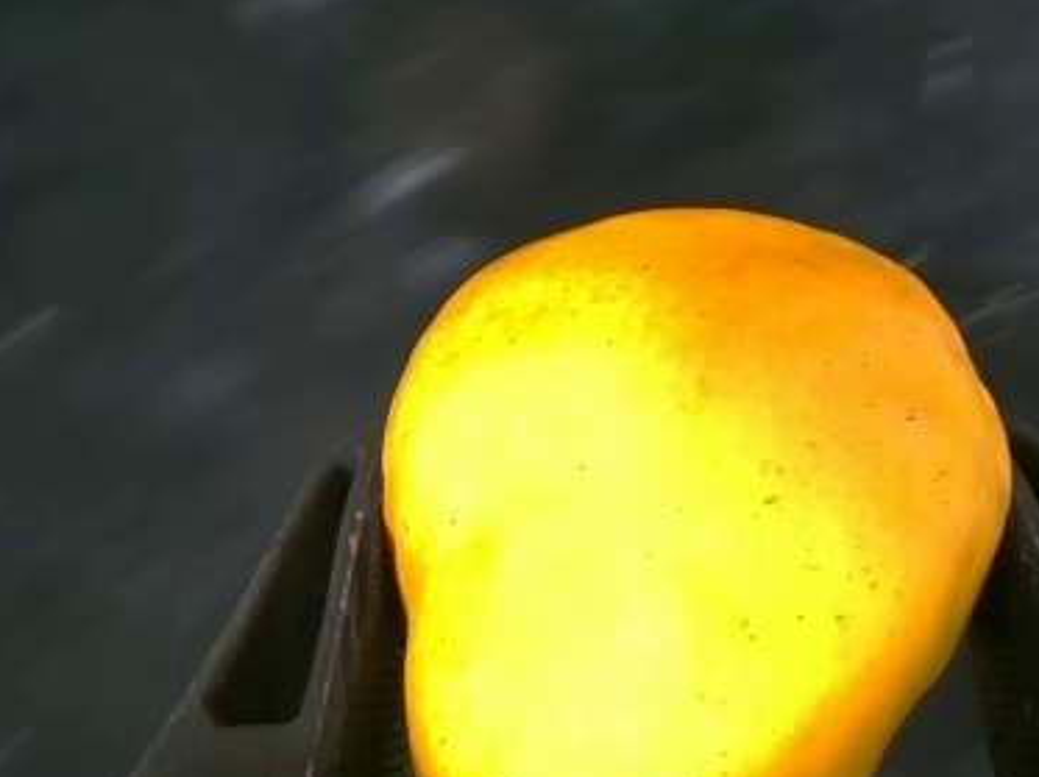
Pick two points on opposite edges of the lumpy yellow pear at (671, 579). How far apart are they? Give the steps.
Actual size ~ 5.5 cm
Opposite edges: (398, 583), (983, 575)
Apparent size = sqrt((983 - 398)**2 + (583 - 575)**2) = 585 px
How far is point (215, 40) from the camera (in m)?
0.15
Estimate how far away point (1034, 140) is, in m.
0.18
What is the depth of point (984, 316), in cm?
19.4
